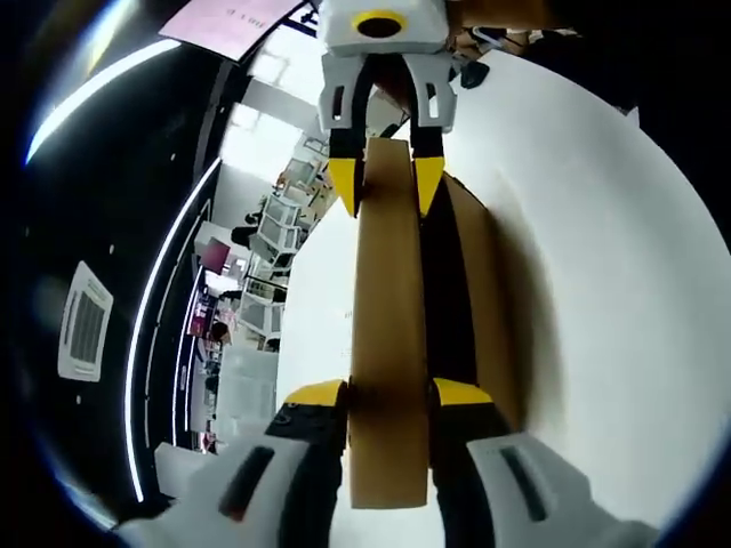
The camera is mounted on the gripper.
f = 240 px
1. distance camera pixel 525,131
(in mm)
Looking through the camera, pixel 525,131 is about 257 mm away.
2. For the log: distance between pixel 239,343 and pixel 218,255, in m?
Straight-line distance, pixel 239,343 to pixel 218,255: 1.408 m.
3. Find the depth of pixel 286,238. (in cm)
The distance from the camera to pixel 286,238 is 277.7 cm.
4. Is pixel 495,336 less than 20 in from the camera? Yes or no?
yes
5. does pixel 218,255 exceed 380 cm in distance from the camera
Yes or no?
no
